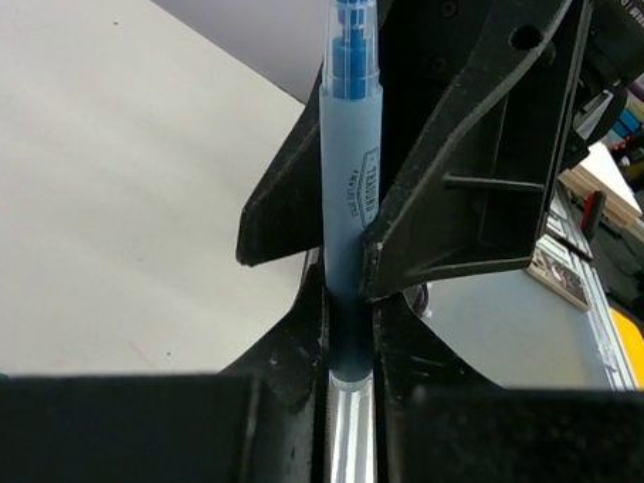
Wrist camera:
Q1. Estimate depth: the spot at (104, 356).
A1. 0.38 m, roughly.

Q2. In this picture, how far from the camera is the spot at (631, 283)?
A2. Estimated at 3.62 m.

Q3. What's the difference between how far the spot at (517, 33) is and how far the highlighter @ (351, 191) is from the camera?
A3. The spot at (517, 33) is farther by 0.03 m.

